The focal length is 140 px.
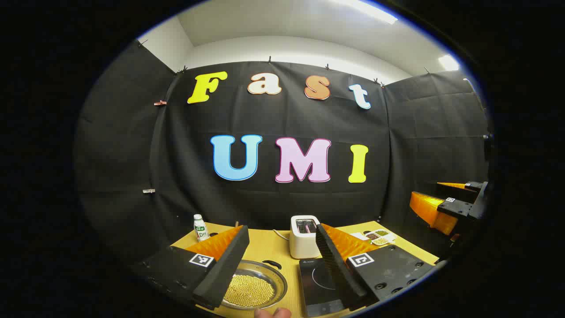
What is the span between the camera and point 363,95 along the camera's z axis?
0.947 metres

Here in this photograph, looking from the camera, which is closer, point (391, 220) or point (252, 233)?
point (252, 233)

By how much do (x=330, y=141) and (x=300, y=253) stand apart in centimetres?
77.8

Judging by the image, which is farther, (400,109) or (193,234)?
(400,109)

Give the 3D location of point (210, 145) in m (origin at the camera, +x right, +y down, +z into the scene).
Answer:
(-0.496, -0.128, 0.848)

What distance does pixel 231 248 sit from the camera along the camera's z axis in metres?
0.084

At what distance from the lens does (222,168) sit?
33.60 inches

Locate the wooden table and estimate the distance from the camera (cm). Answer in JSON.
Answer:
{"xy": [265, 247], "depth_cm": 58.2}

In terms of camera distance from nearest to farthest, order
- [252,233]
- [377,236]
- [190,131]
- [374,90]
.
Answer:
[377,236] → [252,233] → [190,131] → [374,90]

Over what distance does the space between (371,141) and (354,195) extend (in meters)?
0.493

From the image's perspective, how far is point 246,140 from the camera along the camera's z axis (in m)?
0.874

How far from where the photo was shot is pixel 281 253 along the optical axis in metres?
0.534

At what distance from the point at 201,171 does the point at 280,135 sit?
0.586 meters

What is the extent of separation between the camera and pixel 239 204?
864 mm

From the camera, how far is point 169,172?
0.776 m

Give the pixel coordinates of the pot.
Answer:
[254, 289]

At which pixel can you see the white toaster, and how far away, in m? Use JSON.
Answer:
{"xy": [304, 236], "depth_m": 0.460}

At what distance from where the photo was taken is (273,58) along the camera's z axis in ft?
3.018

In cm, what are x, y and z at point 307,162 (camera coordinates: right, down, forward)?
(14.1, 0.1, 91.2)

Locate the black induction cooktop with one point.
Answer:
(318, 285)

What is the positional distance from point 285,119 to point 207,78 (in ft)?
2.584

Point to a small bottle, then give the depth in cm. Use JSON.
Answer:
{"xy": [200, 227], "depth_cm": 48.4}
